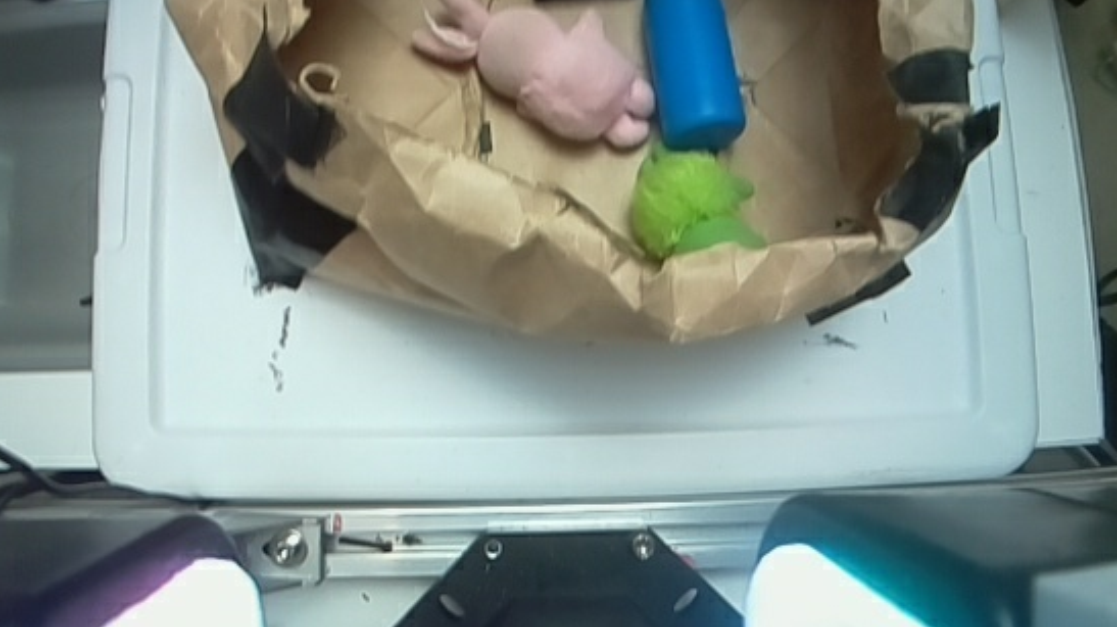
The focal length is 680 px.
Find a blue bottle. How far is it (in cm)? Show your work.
Position in the image: (691, 58)
Edges: (645, 35), (726, 22)
Size in the image = sqrt((726 - 645)^2 + (35 - 22)^2) = 82 px
Physical size ≈ 3.3 cm
Depth = focal length * physical size / size in the image = 680 * 3.3 / 82 = 27.4 cm
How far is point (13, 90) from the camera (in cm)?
29.6
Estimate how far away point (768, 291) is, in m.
0.191
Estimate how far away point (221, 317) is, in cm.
28.3
